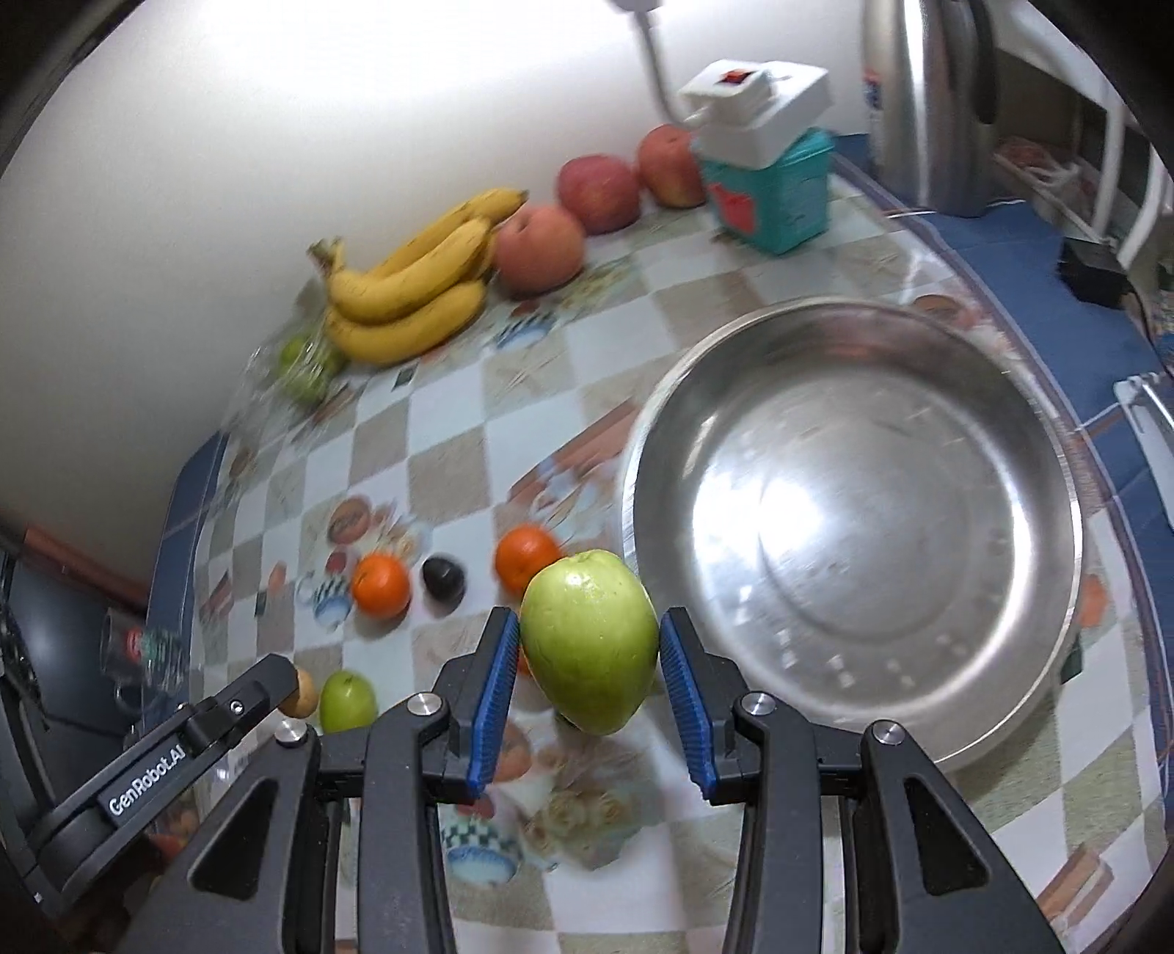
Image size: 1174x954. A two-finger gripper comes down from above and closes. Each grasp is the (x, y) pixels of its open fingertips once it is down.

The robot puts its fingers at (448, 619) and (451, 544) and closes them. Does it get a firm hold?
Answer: Yes

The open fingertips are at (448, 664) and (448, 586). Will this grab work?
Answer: No

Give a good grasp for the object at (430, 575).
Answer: [[434, 620], [464, 545]]

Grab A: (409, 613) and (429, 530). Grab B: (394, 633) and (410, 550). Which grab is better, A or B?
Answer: B

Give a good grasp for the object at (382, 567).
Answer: [[371, 630], [409, 547]]

